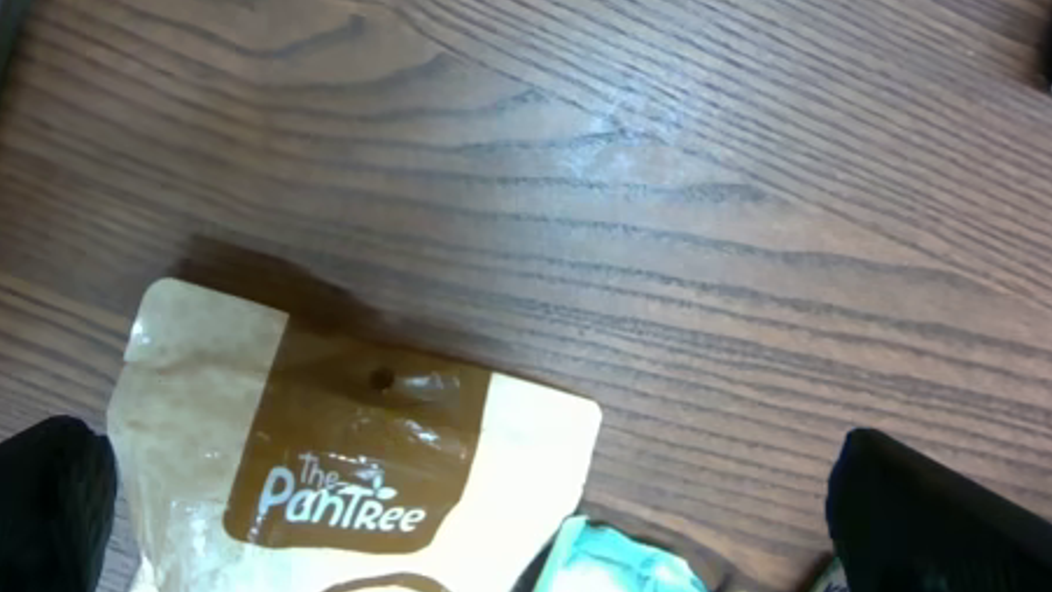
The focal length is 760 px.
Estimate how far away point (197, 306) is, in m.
0.231
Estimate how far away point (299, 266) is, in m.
0.253
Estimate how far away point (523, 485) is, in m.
0.248
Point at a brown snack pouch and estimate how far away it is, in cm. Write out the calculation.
Position in the image: (353, 471)
Edge pixels: (108, 428), (536, 550)
Apparent span = sqrt((536 - 108)**2 + (550 - 428)**2) = 445 px
Actual span ~ 14.2 cm
Distance = focal length * actual span / apparent span = 760 * 14.2 / 445 = 24.3 cm
